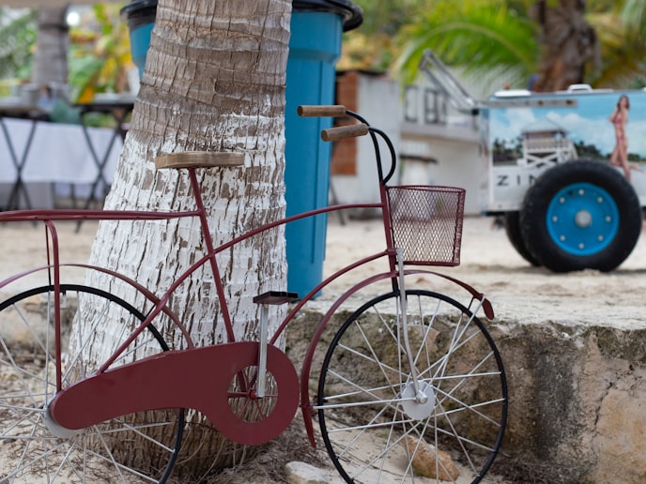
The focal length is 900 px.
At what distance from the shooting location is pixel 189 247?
2573mm

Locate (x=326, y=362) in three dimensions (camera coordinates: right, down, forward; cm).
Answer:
(1, 34, 256)

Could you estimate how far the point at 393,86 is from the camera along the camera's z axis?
1121 centimetres

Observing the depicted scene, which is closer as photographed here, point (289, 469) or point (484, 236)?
point (289, 469)

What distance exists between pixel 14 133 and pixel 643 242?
535cm

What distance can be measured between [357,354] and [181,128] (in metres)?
0.93

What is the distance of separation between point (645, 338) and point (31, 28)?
30.5 metres

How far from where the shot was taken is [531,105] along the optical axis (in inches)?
190

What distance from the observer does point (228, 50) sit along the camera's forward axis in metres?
2.58

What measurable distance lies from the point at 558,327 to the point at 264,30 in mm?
1314

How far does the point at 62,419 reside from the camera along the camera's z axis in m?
2.26

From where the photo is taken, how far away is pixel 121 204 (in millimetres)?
2653

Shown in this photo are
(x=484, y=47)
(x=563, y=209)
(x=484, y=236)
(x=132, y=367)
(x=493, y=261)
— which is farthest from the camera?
(x=484, y=47)

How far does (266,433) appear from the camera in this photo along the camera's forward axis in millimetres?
2536

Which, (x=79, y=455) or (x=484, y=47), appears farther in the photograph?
(x=484, y=47)

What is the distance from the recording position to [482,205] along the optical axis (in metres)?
4.97

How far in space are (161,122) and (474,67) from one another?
1029 centimetres

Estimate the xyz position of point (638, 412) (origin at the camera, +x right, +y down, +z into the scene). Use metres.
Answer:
(0.99, 0.54, 2.80)

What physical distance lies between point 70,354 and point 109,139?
20.1ft

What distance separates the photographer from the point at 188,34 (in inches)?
101

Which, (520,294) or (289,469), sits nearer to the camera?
(289,469)

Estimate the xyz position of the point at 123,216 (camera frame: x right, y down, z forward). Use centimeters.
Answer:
(-51, -7, 231)

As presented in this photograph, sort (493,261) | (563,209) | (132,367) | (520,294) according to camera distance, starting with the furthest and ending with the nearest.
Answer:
(493,261)
(563,209)
(520,294)
(132,367)
